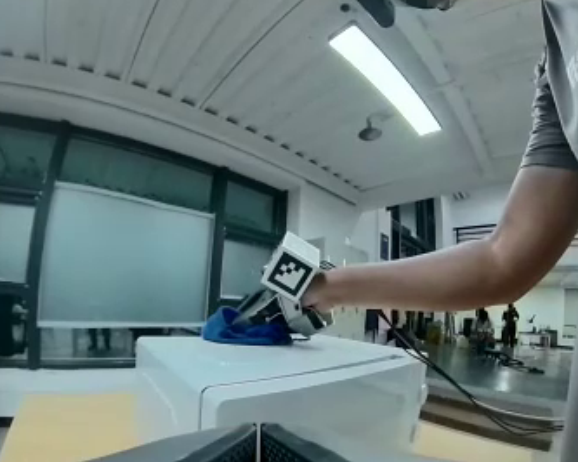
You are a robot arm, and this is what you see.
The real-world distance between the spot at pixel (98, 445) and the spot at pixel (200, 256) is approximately 2.554 meters.
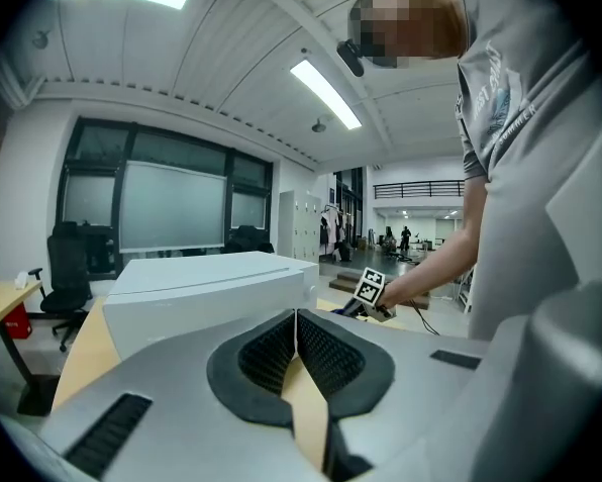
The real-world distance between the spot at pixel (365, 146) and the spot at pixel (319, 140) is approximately 0.991 meters.
